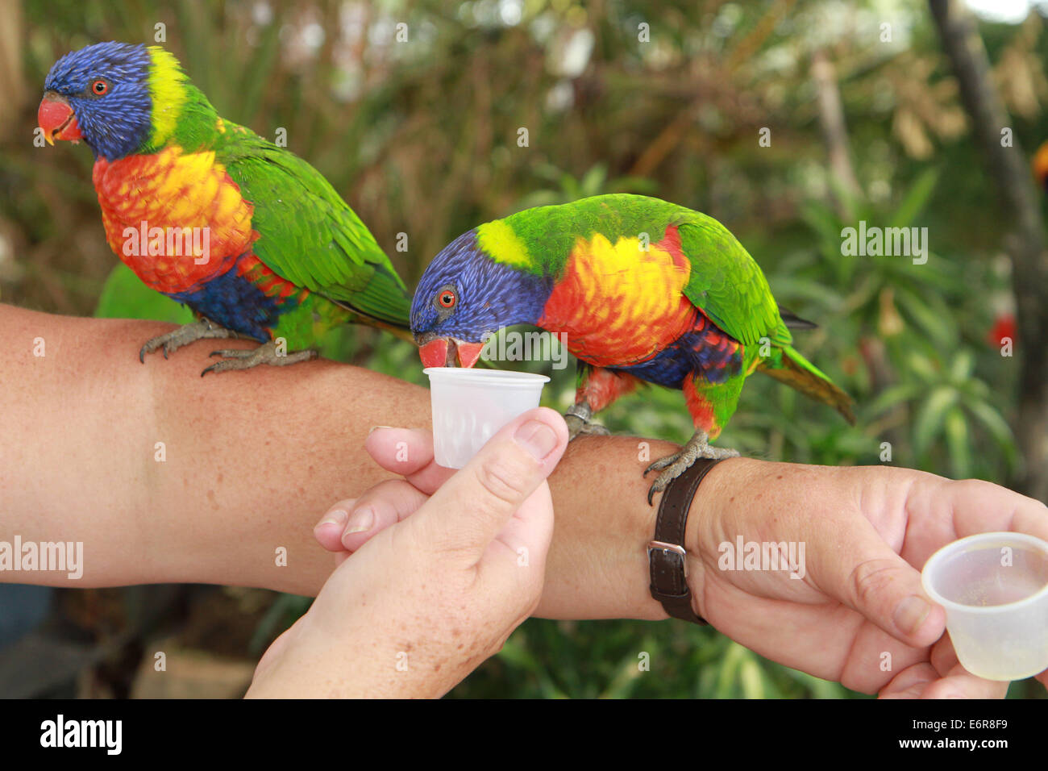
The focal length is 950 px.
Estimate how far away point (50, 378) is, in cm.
46.6
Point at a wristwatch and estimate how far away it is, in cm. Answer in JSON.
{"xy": [673, 543], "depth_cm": 41.7}
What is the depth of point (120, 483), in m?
0.46
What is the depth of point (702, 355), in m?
0.42
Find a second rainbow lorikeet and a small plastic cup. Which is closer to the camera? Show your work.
Second rainbow lorikeet: at (621, 307), depth ≈ 39.4 cm
Small plastic cup: at (476, 407), depth ≈ 34.5 cm
Comparison: 34.5 < 39.4
Closer to the camera: small plastic cup
